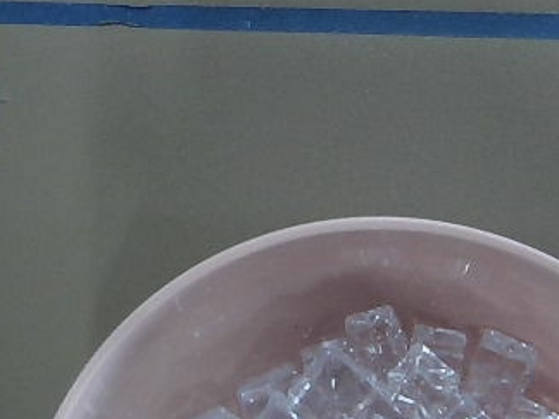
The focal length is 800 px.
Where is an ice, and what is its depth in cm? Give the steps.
Position in the image: (375, 337)
Edges: (364, 312), (388, 367)
Size in pixels = sqrt((388 - 364)**2 + (367 - 312)**2) = 60 px
Real size ~ 2.1 cm
Distance from the camera = focal length * real size / size in pixels = 800 * 2.1 / 60 = 28.0 cm
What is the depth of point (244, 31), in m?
0.330
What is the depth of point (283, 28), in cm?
32.8
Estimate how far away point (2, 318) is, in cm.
33.1
